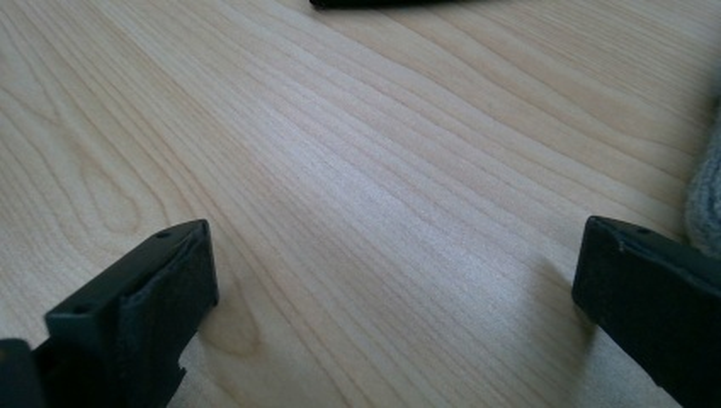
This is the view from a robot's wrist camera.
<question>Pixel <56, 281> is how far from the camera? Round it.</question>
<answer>About 0.10 m</answer>
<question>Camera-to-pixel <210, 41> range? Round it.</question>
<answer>About 0.14 m</answer>
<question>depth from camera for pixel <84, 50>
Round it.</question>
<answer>About 0.14 m</answer>
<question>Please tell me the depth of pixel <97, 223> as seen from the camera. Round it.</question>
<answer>About 0.10 m</answer>
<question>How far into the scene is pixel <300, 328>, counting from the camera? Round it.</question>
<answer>About 0.09 m</answer>
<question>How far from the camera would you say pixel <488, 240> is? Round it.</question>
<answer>About 0.10 m</answer>
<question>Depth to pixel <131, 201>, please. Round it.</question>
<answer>About 0.11 m</answer>
